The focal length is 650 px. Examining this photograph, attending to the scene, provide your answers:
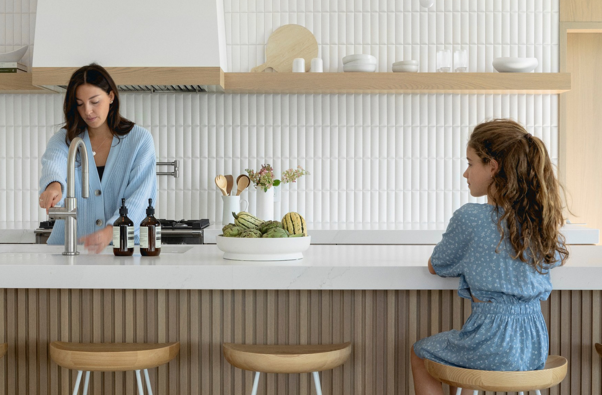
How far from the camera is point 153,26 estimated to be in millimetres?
3380

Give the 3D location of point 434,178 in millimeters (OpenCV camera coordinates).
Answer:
(807, -116, 3964)

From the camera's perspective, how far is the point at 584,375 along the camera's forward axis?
6.24 feet

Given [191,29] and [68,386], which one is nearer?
[68,386]

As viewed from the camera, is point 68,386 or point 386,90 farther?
point 386,90

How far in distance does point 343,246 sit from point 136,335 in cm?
86

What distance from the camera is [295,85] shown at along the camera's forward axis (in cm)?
354

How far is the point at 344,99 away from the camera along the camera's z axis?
12.9 feet

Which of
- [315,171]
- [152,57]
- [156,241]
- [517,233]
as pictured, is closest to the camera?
[517,233]

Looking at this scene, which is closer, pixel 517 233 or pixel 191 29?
pixel 517 233

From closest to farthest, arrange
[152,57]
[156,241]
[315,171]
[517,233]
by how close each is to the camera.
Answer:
[517,233] → [156,241] → [152,57] → [315,171]

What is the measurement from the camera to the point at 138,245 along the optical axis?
236cm

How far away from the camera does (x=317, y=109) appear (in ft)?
12.9

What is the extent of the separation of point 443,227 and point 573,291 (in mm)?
1781

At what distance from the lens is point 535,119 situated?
155 inches

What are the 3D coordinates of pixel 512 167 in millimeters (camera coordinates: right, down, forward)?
(537, -74, 1668)

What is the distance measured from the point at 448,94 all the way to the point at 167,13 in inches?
67.0

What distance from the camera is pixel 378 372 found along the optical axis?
1.90 metres

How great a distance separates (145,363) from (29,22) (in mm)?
2919

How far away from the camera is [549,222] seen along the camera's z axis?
5.34 ft

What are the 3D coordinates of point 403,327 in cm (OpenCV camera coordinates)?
(30, 38, 190)

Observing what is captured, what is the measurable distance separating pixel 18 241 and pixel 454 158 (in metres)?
2.51

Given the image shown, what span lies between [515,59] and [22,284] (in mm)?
2822
